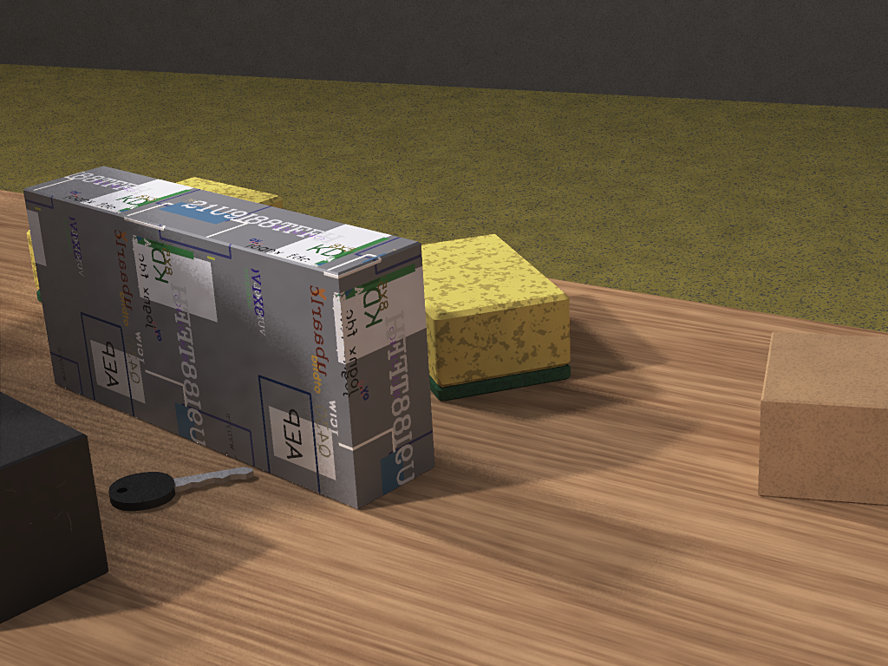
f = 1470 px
The distance between the camera and the key located at x=164, y=487 comes out to 0.54 meters.
The distance between the camera and the box located at x=239, y=327 comes out to 0.54 meters.
The distance between the camera and the surface at x=589, y=68 comes out to 3.73 meters.
The distance between the camera and the sponge located at x=491, y=319 comes out to 0.60 meters.
The distance between the camera and the surface at x=38, y=312 comes out to 0.73 meters.
The distance between the camera and the surface at x=500, y=303 comes out to 0.60 meters.
